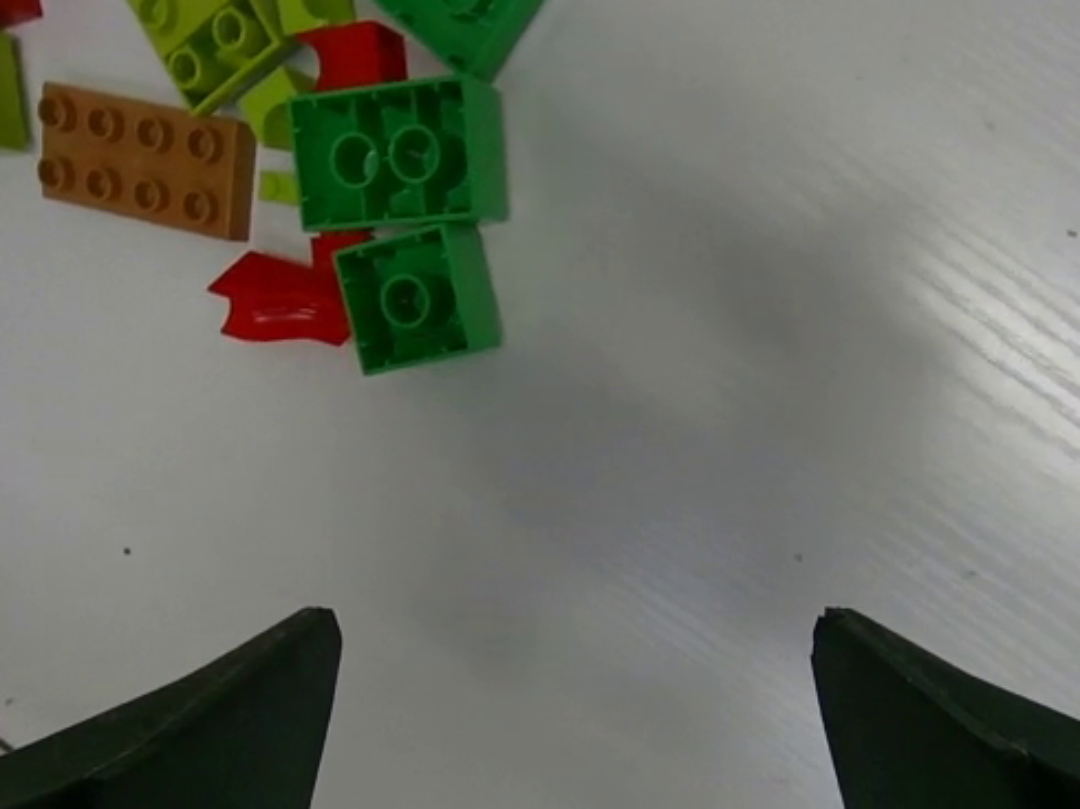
Input: How much does the larger green brick @ (408, 150) measure along its longest side? Give it in millimeters.
Output: 51 millimetres
Input: distance from the larger green brick @ (408, 150) to the red lego @ (360, 51)? Give it in millimeters.
Output: 27 millimetres
Input: What's the distance to the red lego @ (360, 51) from the camera position? Give it in millimeters.
Output: 207 millimetres
